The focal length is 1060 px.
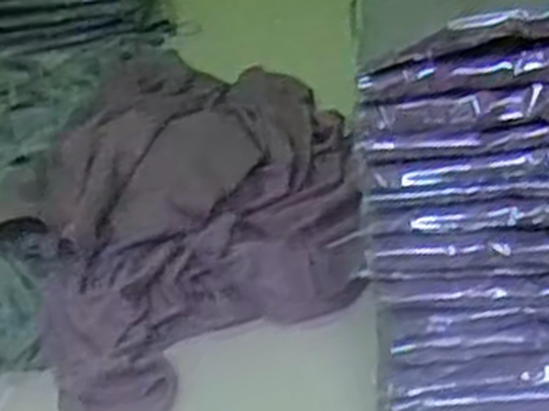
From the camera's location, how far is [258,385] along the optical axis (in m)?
0.90

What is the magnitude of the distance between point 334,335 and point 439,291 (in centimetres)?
22.2

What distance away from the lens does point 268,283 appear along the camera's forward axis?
0.95m

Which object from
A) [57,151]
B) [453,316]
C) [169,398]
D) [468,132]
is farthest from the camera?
[57,151]

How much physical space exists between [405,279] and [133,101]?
0.58m

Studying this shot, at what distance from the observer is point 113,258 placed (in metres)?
0.98

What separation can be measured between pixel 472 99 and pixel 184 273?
41.0cm

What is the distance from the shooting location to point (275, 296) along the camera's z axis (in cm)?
94.0

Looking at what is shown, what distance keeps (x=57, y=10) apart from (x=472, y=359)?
993mm

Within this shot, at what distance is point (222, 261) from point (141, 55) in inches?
19.63

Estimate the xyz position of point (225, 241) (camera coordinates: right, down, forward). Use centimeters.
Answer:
(-4.3, 3.3, 98.0)

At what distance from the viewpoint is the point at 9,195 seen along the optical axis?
1.08 meters

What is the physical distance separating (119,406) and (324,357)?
17.1 centimetres

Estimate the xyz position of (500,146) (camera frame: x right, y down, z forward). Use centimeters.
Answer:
(13.8, -3.6, 64.0)

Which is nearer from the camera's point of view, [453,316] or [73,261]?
[453,316]

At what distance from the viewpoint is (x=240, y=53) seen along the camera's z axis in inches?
56.19

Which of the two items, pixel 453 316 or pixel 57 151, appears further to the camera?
pixel 57 151

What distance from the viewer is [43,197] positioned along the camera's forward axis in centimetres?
106.8

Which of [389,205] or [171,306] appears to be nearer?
[389,205]

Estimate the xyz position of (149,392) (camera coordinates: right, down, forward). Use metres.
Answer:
(-0.101, 0.153, 0.899)

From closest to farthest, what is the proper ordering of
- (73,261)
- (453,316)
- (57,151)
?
(453,316) < (73,261) < (57,151)

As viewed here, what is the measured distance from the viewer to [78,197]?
1044 millimetres

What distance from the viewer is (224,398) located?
0.90 m
